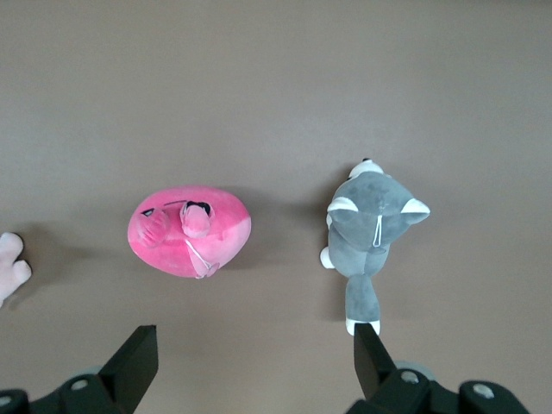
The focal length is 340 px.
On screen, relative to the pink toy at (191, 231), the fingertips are lower.
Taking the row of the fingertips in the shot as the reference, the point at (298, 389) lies below it.
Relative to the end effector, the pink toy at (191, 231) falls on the left.
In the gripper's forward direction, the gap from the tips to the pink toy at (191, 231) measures 0.262m.
